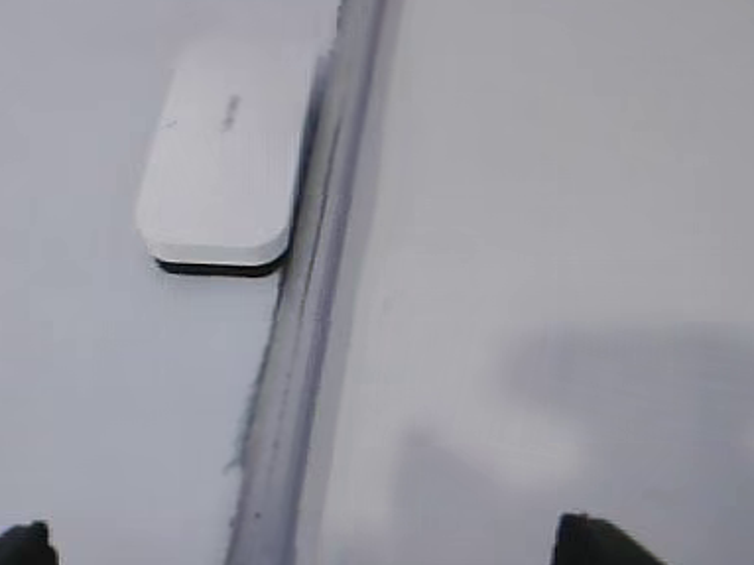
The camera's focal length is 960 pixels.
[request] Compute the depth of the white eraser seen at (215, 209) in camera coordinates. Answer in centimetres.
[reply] About 39.4 cm.
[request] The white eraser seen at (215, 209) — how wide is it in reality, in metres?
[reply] It's about 0.065 m across.
